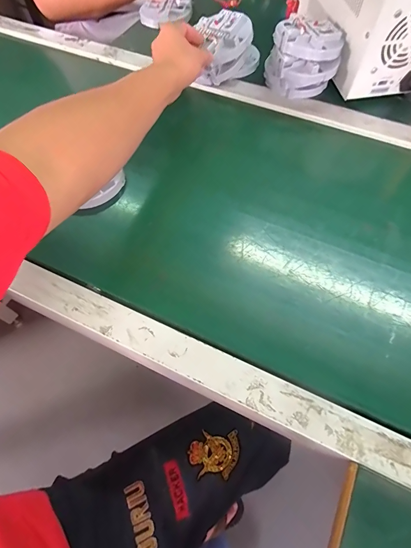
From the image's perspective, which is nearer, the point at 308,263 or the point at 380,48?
the point at 308,263

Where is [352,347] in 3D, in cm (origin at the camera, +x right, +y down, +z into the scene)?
(16.1, 8.1, 35.8)

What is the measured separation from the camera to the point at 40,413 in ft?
3.341

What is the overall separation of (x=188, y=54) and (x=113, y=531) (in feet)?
2.041

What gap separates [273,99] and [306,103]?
0.055m

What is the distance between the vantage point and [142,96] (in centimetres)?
35.3

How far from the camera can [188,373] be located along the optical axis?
0.332 meters

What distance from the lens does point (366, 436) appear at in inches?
11.94

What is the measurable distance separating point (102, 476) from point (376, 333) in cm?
41.3

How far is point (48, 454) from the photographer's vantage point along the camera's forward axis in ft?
3.244

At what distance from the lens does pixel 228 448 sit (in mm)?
475

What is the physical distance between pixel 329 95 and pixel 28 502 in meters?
0.753

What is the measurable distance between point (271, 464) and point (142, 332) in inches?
12.46

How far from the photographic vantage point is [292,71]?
0.501m

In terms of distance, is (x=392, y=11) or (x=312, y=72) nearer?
(x=392, y=11)

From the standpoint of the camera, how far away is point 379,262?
40.0 cm

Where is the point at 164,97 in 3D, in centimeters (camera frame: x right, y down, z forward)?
(-5.2, -22.4, 41.4)

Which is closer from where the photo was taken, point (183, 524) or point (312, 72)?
point (183, 524)

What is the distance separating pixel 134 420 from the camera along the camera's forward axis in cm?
104.1

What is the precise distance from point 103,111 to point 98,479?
1.548ft

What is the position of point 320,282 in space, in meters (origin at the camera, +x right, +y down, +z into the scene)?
(0.136, 0.010, 0.386)

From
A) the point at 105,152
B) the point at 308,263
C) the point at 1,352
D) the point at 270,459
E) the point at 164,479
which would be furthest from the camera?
the point at 1,352

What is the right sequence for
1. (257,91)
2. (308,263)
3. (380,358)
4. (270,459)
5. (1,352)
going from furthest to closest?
(1,352) → (257,91) → (270,459) → (308,263) → (380,358)
